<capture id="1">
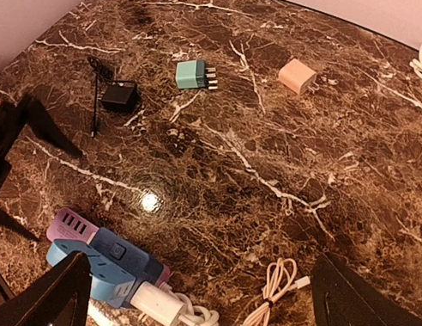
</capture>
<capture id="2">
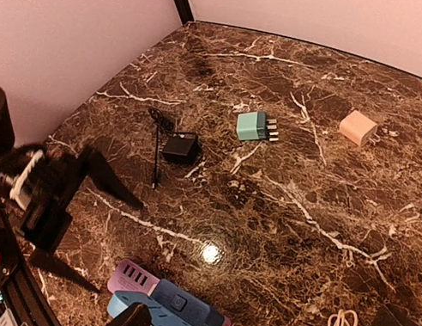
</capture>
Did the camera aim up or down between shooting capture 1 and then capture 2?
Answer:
up
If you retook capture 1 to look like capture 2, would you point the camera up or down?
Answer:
up
